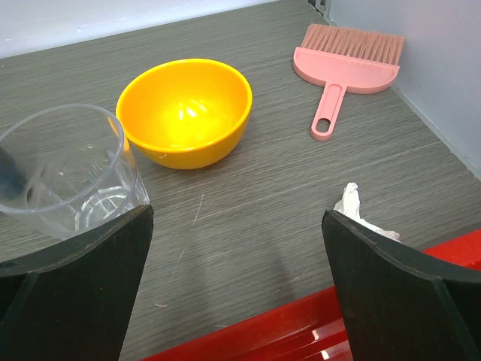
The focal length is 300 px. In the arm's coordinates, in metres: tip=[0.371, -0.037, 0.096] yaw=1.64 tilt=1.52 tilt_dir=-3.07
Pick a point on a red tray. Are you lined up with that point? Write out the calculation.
Red tray: pixel (248, 335)
Where the gripper would land if lowered straight down: (245, 271)
Error right in the image ≈ 0.005 m
Error up in the image ≈ -0.054 m
Image right, in the arm's axes = (cos(yaw), sin(yaw)) = (cos(1.64), sin(1.64)) = (-0.069, 0.998)
Image up, in the arm's axes = (-sin(yaw), cos(yaw)) = (-0.998, -0.069)
Move = error right * image right + error up * image up = 0.005 * (-0.069, 0.998) + (-0.054) * (-0.998, -0.069) = (0.054, 0.009) m
Goal = tip + move = (0.371, -0.037) + (0.054, 0.009) = (0.425, -0.028) m
Distance to move = sqrt(0.054^2 + 0.009^2) = 0.055 m
Lined up (within 0.02 m)? 0.055 >= 0.02, so no
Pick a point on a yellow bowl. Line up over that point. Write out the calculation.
Yellow bowl: pixel (185, 113)
Where the gripper would land if lowered straight down: (245, 271)
Error right in the image ≈ -0.056 m
Error up in the image ≈ 0.146 m
Image right, in the arm's axes = (cos(yaw), sin(yaw)) = (cos(1.64), sin(1.64)) = (-0.069, 0.998)
Image up, in the arm's axes = (-sin(yaw), cos(yaw)) = (-0.998, -0.069)
Move = error right * image right + error up * image up = -0.056 * (-0.069, 0.998) + 0.146 * (-0.998, -0.069) = (-0.142, -0.066) m
Goal = tip + move = (0.371, -0.037) + (-0.142, -0.066) = (0.229, -0.103) m
Distance to move = sqrt((-0.142)^2 + (-0.066)^2) = 0.157 m
Already lined up (within 0.02 m)? 0.157 >= 0.02, so no
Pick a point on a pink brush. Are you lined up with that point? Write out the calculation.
Pink brush: pixel (342, 72)
Where the gripper would land if lowered straight down: (245, 271)
Error right in the image ≈ 0.111 m
Error up in the image ≈ 0.218 m
Image right, in the arm's axes = (cos(yaw), sin(yaw)) = (cos(1.64), sin(1.64)) = (-0.069, 0.998)
Image up, in the arm's axes = (-sin(yaw), cos(yaw)) = (-0.998, -0.069)
Move = error right * image right + error up * image up = 0.111 * (-0.069, 0.998) + 0.218 * (-0.998, -0.069) = (-0.225, 0.096) m
Goal = tip + move = (0.371, -0.037) + (-0.225, 0.096) = (0.146, 0.059) m
Distance to move = sqrt((-0.225)^2 + 0.096^2) = 0.245 m
Lined up (within 0.02 m)? 0.245 >= 0.02, so no
